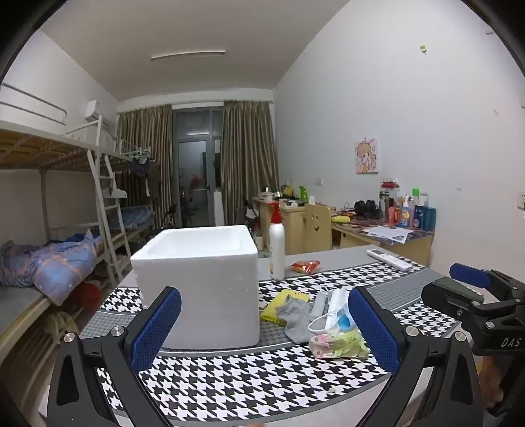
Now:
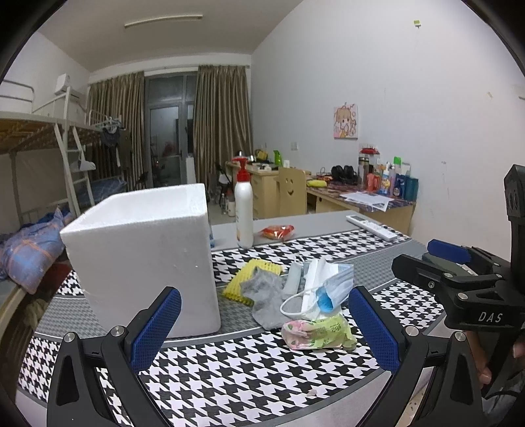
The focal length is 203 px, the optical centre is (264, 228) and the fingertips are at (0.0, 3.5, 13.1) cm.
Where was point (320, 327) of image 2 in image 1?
[340, 339]
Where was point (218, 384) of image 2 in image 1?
[256, 384]
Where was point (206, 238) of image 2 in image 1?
[255, 272]
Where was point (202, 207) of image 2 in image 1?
[253, 247]
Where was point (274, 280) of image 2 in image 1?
[303, 306]
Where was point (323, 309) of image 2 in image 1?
[342, 327]
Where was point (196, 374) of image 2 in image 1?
[238, 376]
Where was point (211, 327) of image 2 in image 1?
[251, 342]
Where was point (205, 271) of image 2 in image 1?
[252, 295]
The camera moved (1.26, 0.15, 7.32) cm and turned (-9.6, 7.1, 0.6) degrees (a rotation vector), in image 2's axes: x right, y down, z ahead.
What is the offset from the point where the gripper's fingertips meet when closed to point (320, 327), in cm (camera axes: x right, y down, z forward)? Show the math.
Same point in image 1: (340, 339)
Lens distortion: too large to triangulate
Depth by eye ~ 19.7 cm
Right of the camera ~ 6.2 cm
Down from the camera ~ 10.8 cm
From the fingertips = (right, down, depth) - fingertips = (6.2, 10.8, 19.7) - (0.0, 3.5, 13.1) = (6.2, 7.3, 6.6) cm
Would the fingertips close on that exact spot? no
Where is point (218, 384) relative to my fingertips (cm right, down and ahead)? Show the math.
Same point in image 1: (256, 384)
Lens distortion: noticeable, but triangulation still works here
Without the rotation = (256, 384) rotated by (9.6, -7.1, -0.6) degrees = (234, 337)
Disparity in y = 337 - 384 = -47 px
Pixels from centre = 337 - 228 = 109 px
Depth = (focal length * move down - pixels from centre * move ahead) / disparity = (203 * 0.15 - 109 * 7.32) / (-47) = (30.45 - 797.88) / (-47) = -767.43 / (-47) = 16.3 cm
Right of the camera ~ -4.9 cm
Down from the camera ~ 16.5 cm
From the fingertips = (right, down, depth) - fingertips = (-4.9, 16.5, 16.3) - (0.0, 3.5, 13.1) = (-4.9, 13.0, 3.2) cm
Would the fingertips close on that exact spot? no
